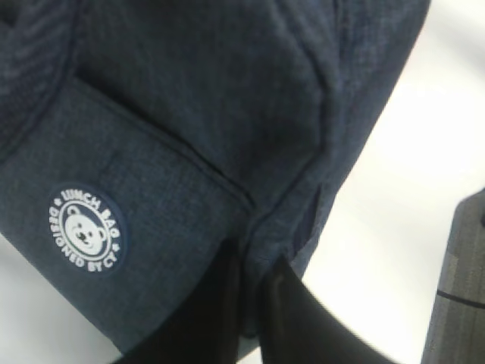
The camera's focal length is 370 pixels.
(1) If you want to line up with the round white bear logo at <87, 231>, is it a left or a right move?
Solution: Left
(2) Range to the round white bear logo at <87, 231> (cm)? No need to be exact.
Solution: Approximately 13 centimetres
